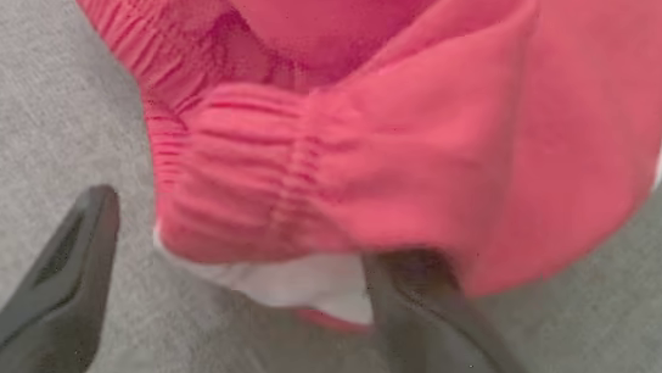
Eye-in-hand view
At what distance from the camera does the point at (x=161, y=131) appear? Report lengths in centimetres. 14.4
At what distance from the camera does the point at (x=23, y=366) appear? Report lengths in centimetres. 6.6
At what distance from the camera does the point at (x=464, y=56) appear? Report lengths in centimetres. 8.9
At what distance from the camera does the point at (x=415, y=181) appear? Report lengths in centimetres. 8.5
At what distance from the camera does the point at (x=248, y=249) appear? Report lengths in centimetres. 8.8
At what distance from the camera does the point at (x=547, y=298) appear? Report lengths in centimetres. 15.3
